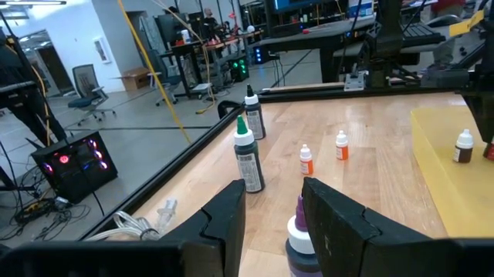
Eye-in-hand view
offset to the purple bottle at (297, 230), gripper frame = 3.1 cm to the right, 9.1 cm down, 7.9 cm forward
